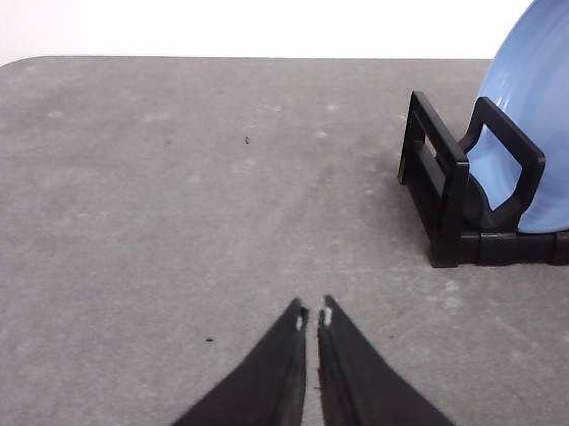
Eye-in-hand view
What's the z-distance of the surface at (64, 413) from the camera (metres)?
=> 0.23 m
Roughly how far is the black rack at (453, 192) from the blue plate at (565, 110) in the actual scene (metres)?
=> 0.13 m
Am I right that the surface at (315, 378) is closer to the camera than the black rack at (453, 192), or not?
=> Yes
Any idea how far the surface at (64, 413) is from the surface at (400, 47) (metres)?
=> 0.63 m
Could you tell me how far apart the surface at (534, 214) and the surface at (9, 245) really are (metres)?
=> 0.35 m
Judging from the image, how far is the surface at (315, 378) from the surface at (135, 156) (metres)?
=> 0.29 m
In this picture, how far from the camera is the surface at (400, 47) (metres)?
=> 0.68 m
